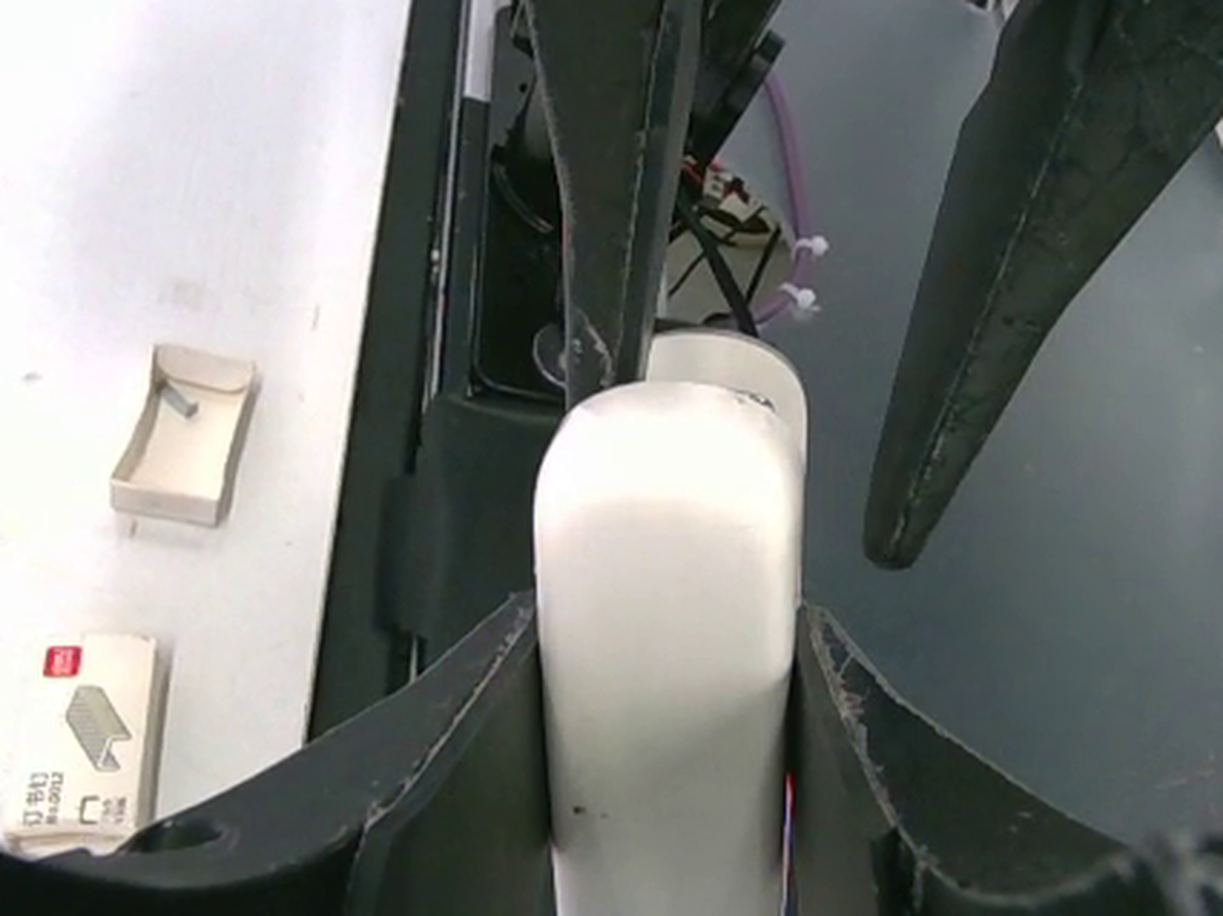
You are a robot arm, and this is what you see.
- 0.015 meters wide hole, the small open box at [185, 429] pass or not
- No.
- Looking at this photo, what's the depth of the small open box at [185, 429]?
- 348 millimeters.
